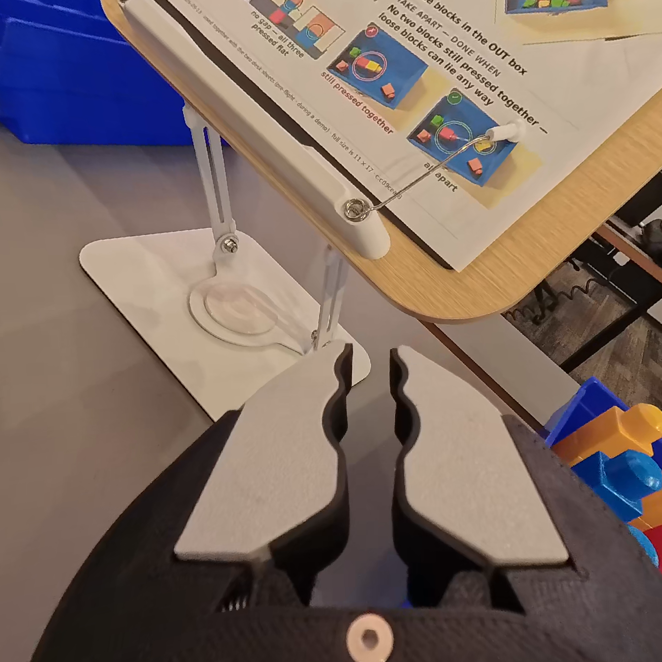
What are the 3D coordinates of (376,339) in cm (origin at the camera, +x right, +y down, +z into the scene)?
(5.3, 1.4, 41.0)

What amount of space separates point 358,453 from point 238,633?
261 millimetres

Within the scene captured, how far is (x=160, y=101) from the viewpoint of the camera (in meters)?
0.474

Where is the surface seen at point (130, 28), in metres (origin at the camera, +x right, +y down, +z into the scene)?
(-0.118, -0.180, 0.273)

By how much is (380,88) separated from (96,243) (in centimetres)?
26.4

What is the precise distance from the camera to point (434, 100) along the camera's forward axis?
20.8cm

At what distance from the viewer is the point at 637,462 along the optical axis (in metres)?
0.199

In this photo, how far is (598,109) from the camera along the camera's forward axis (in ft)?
0.611

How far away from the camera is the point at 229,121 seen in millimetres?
228

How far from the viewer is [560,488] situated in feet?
0.225

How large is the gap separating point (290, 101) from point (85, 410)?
0.218 meters

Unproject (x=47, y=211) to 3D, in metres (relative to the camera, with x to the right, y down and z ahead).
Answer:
(-0.232, -0.095, 0.365)

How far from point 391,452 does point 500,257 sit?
19.4 centimetres

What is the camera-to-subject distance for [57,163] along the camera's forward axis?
416 mm

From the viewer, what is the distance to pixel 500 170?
0.190 meters

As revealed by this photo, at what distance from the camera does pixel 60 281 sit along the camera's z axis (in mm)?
317
